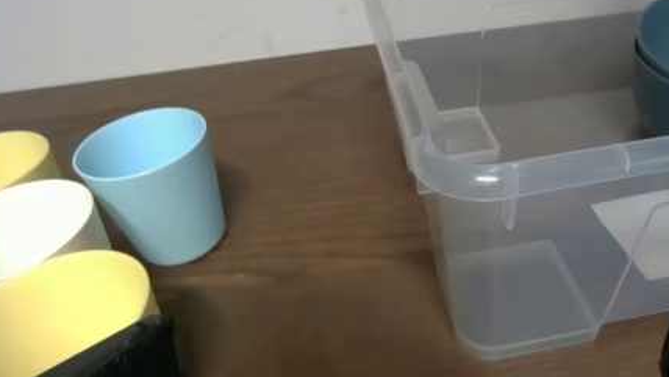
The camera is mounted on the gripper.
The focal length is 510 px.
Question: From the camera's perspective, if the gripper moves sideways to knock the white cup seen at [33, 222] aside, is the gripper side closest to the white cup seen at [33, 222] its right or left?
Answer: left

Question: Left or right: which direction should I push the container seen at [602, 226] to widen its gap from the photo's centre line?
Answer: right

